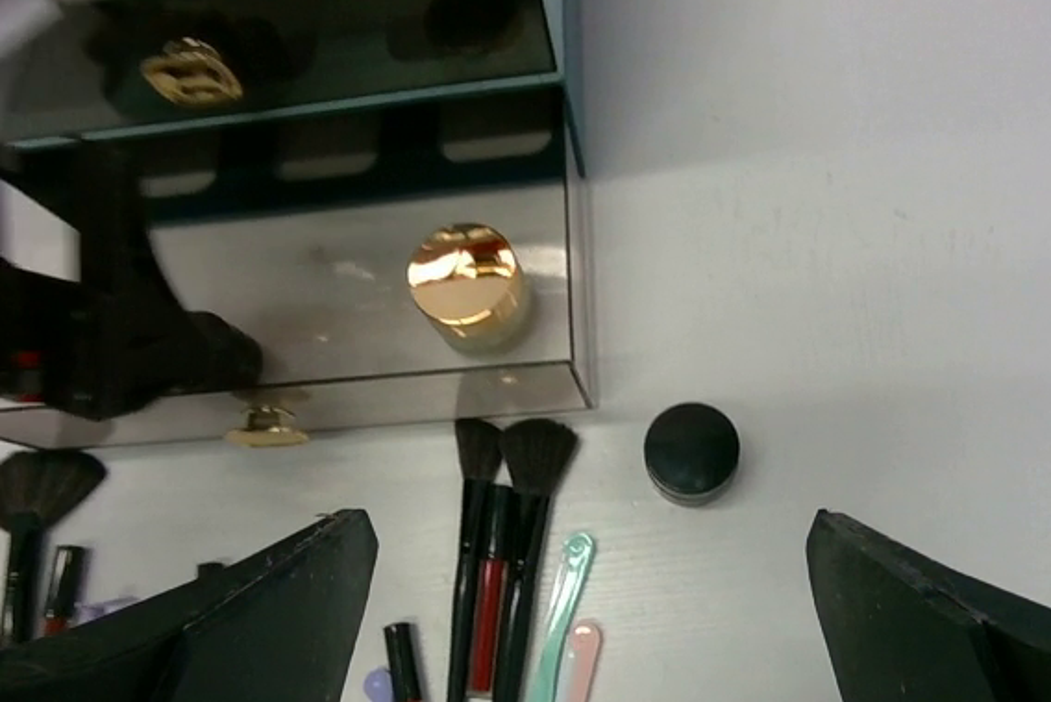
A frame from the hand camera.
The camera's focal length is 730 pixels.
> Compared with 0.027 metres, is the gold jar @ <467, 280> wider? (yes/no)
yes
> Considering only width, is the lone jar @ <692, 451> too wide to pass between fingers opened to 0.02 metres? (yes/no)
yes
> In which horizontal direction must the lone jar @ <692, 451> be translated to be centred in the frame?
left
